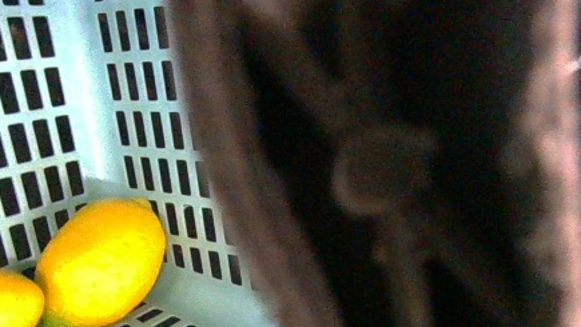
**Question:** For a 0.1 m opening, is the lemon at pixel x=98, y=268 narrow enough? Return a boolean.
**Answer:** True

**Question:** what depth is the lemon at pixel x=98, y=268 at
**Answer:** Approx. 0.280 m.

